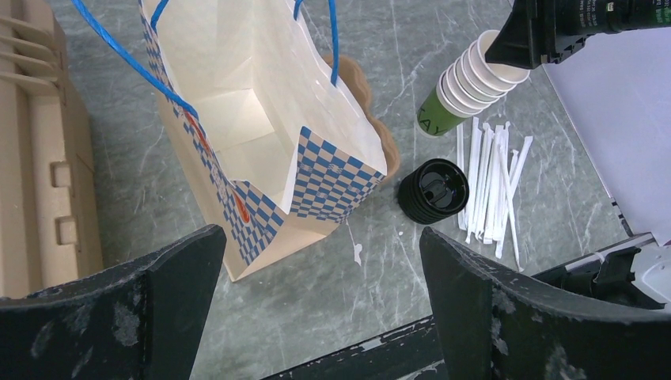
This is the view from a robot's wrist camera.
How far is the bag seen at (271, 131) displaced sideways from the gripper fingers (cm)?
left 9.8

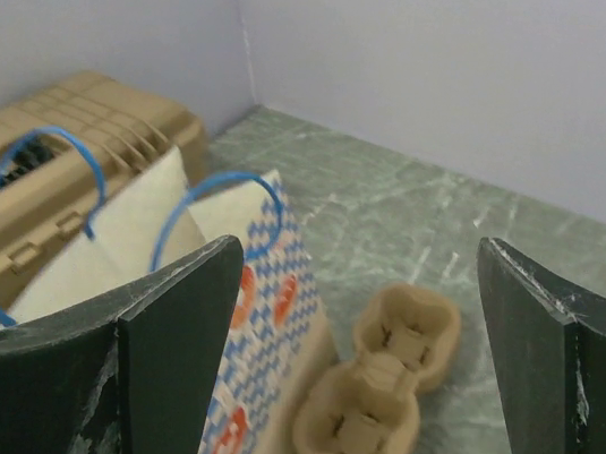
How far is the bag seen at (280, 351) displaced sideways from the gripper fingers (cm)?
left 7.9

